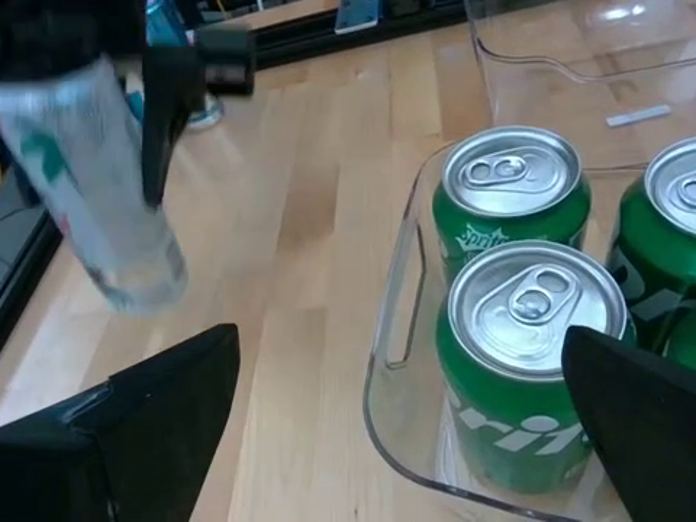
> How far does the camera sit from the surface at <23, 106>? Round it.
22 centimeters.
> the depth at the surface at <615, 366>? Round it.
9 centimeters.
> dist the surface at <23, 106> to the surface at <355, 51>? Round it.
40 centimeters.
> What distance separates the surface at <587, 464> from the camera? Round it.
23 centimeters.
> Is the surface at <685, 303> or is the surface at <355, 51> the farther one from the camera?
The surface at <355, 51>.
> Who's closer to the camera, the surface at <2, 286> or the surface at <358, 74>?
The surface at <2, 286>.
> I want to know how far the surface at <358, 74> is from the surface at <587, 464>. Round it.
43 centimeters.
